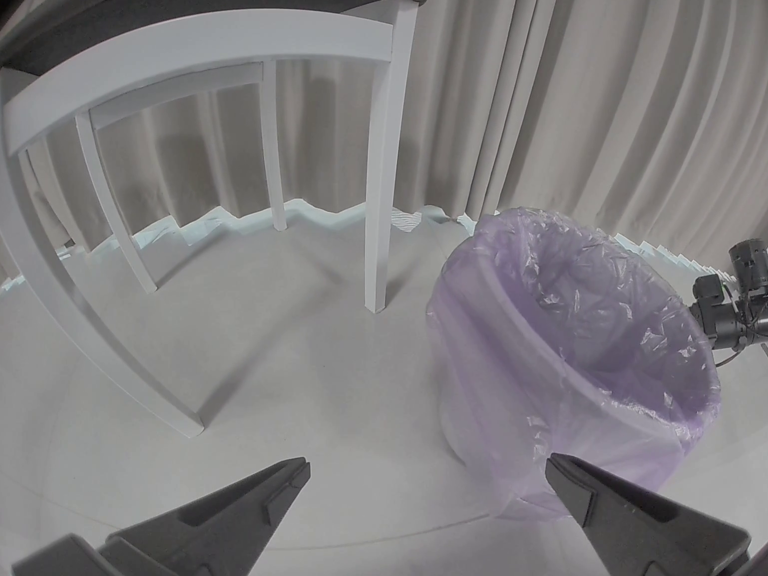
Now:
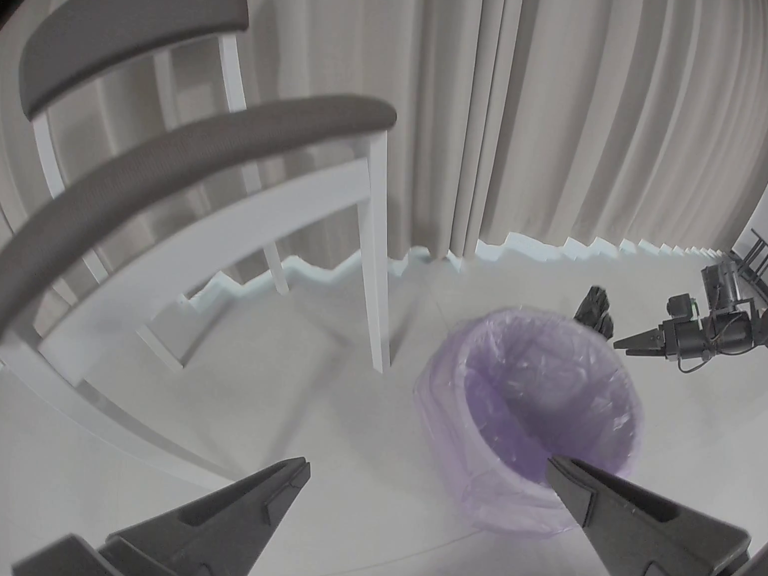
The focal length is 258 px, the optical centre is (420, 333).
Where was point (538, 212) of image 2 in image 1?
[564, 192]
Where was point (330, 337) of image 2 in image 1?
[322, 272]
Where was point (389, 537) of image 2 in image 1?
[351, 511]
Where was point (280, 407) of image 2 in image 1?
[248, 334]
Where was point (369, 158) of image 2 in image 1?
[394, 26]
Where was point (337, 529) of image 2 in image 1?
hidden
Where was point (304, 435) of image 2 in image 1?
[270, 368]
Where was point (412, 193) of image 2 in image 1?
[433, 144]
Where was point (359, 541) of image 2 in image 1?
[309, 510]
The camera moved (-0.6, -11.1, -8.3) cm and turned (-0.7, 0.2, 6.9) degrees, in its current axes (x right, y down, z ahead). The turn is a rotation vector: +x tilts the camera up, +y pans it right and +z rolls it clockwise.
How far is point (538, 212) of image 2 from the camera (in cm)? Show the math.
In image 1: (564, 192)
Lens distortion: too large to triangulate
Depth by eye: about 81.4 cm
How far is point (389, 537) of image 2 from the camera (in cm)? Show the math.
In image 1: (351, 511)
Lens distortion: too large to triangulate
Depth by eye: about 33.1 cm
